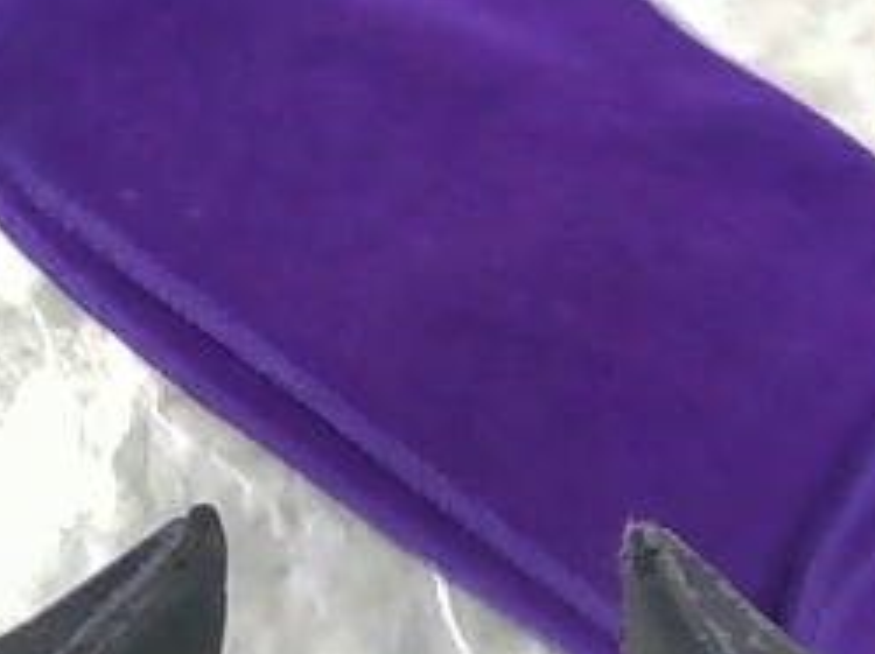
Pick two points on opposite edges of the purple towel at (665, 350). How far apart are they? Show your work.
Real size ≈ 15.1 cm
Endpoints: (484, 596), (831, 126)
Size in pixels = sqrt((831 - 484)^2 + (596 - 126)^2) = 584 px
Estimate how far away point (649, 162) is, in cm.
34.0
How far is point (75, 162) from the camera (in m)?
0.305
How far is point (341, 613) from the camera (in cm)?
31.4
